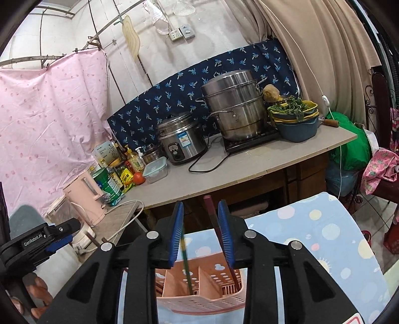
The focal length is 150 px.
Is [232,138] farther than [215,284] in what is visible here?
Yes

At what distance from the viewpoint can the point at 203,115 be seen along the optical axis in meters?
1.039

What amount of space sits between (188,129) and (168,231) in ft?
2.537

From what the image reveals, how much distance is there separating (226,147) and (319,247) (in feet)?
1.962

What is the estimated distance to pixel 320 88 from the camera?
63.7 centimetres

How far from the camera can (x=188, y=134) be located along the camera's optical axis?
82.1 cm

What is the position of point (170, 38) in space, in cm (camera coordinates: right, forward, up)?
(-23.1, 85.4, 98.4)

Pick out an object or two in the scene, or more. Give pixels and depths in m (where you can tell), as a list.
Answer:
- green chopstick (186,264)
- dark red chopstick (211,214)
- blue dotted cloth (312,236): 0.258 m
- pink slotted utensil holder (199,293)

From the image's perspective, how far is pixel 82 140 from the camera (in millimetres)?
830

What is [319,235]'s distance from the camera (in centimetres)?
24.7

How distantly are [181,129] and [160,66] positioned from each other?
0.626 m

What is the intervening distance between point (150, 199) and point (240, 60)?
3.273 ft

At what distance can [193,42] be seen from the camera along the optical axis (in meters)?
0.868

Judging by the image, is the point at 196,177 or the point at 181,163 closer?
the point at 196,177

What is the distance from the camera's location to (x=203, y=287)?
18.2 cm

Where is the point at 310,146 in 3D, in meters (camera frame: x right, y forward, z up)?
(0.454, 0.513, 0.089)

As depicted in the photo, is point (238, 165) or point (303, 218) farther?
point (238, 165)

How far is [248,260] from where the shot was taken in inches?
2.46
